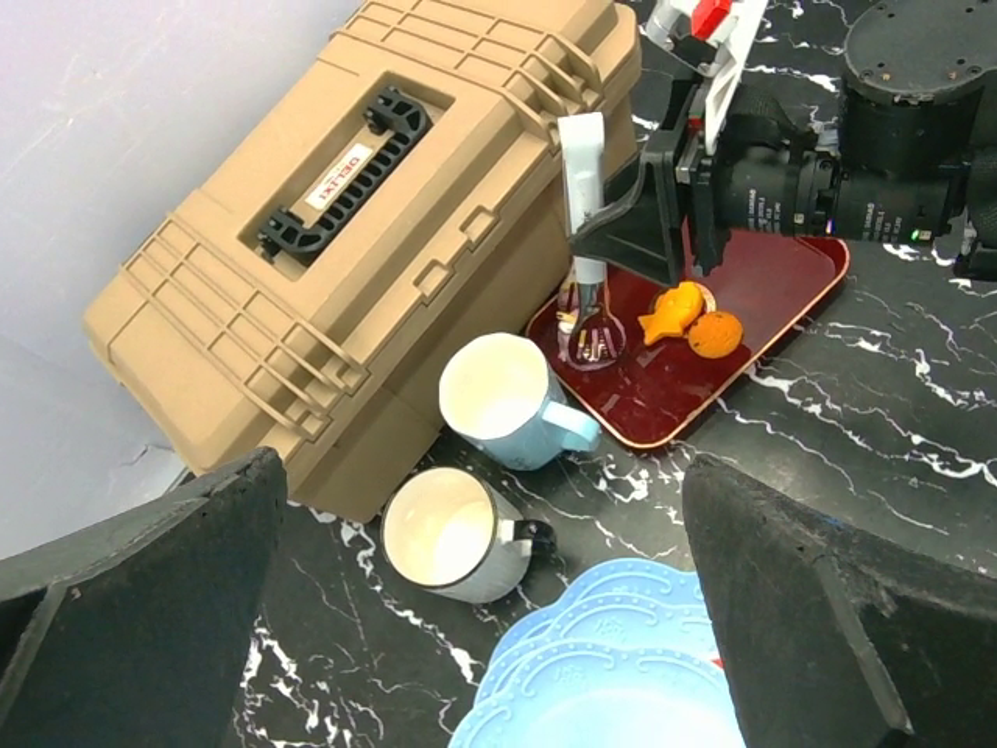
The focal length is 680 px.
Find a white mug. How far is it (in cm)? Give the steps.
Location: (461, 541)
Edges: (428, 589), (493, 490)
Size in the image = sqrt((493 - 428)^2 + (589 - 490)^2) = 118 px
Physical size ≈ 7.9 cm
Distance = focal length * physical size / size in the image = 680 * 7.9 / 118 = 45.5 cm
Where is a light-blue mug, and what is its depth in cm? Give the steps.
Location: (507, 412)
Edges: (462, 347), (551, 460)
Size in the image = sqrt((551 - 462)^2 + (460 - 347)^2) = 144 px
Physical size ≈ 11.0 cm
Distance = focal length * physical size / size in the image = 680 * 11.0 / 144 = 51.9 cm
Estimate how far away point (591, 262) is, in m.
0.452
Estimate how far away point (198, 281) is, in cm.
47.7
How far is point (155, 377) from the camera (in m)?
0.452
